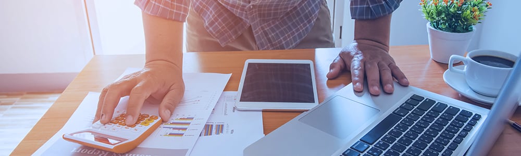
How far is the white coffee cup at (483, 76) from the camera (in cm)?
58.5
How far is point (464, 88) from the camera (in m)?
0.622
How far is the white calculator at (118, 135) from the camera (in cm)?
49.1
